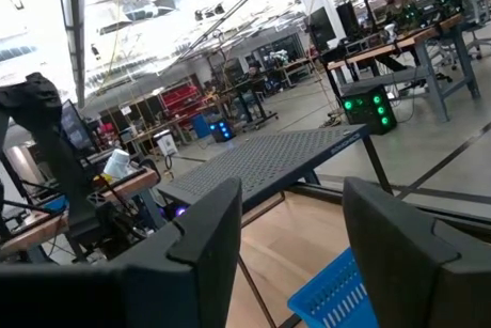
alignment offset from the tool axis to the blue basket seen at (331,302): 57mm to the right / 229mm down.
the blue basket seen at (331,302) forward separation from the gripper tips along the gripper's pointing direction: 173mm.
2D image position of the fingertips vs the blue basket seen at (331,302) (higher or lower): Higher.
